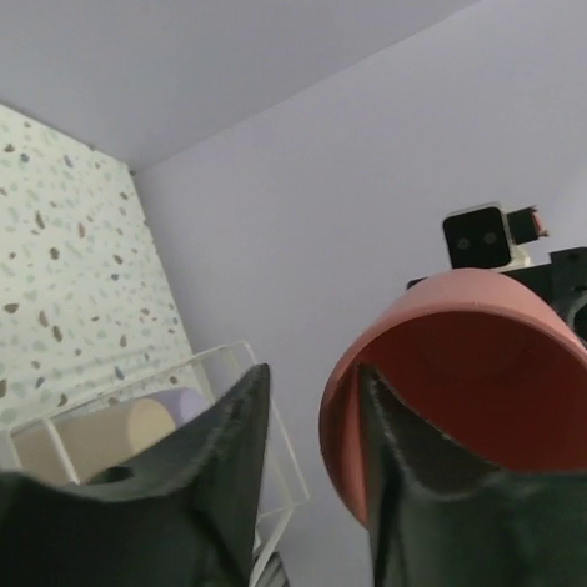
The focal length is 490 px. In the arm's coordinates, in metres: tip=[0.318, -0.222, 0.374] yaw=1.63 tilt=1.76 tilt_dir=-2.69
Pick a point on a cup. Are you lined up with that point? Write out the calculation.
Cup: pixel (485, 375)
Where the gripper would land, going straight down: left of the image
Offset right in the image ≈ 0.069 m
Offset up in the image ≈ 0.058 m
Image right, in the arm's axes = (cos(yaw), sin(yaw)) = (cos(1.63), sin(1.63)) = (-0.059, 0.998)
Image up, in the arm's axes = (-sin(yaw), cos(yaw)) = (-0.998, -0.059)
Move = offset right · image right + offset up · image up = 0.069 · (-0.059, 0.998) + 0.058 · (-0.998, -0.059) = (-0.062, 0.065) m
New position = tip + move = (0.318, -0.222) + (-0.062, 0.065) = (0.256, -0.157) m
Length of the move = √((-0.062)² + 0.065²) = 0.090 m
Lined up (within 0.02 m)? 0.090 ≥ 0.02, so no
